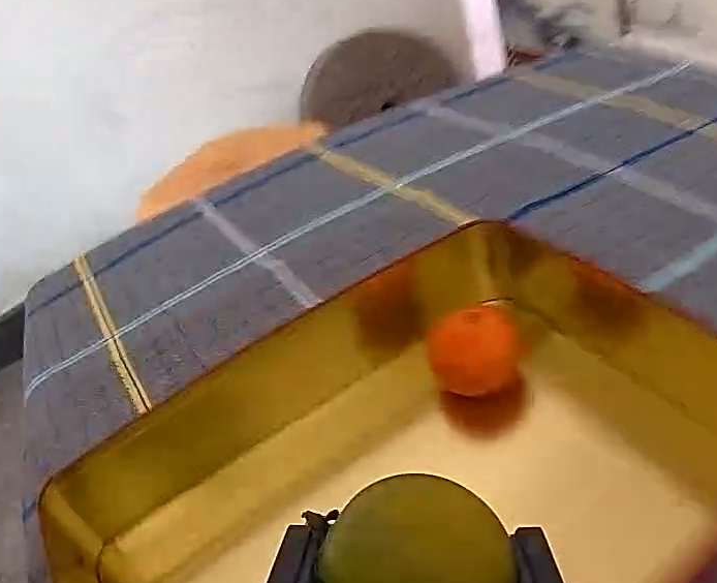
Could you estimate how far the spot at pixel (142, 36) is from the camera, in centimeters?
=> 144.5 centimeters
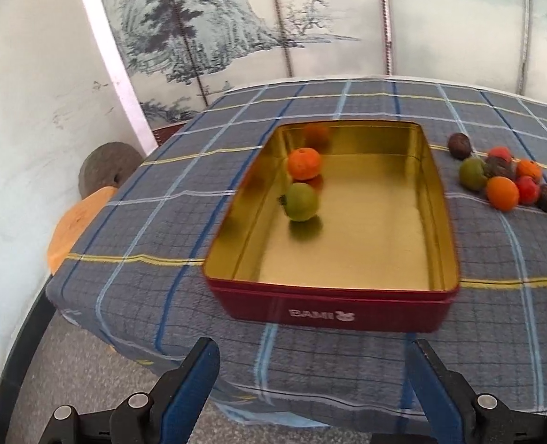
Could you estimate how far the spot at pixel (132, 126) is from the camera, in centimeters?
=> 165.9 centimeters
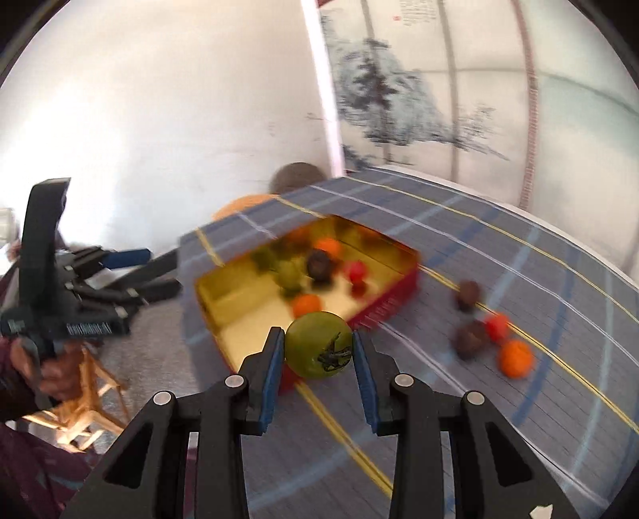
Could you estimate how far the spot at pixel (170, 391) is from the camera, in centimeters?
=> 85.8 centimeters
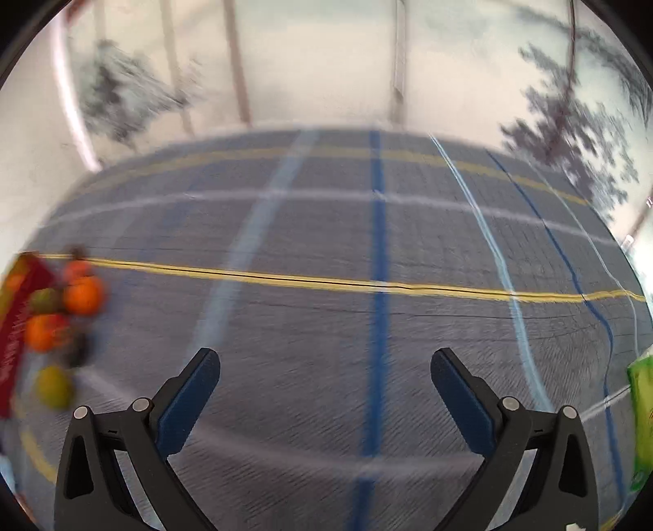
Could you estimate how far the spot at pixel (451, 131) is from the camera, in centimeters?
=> 57.3 centimeters
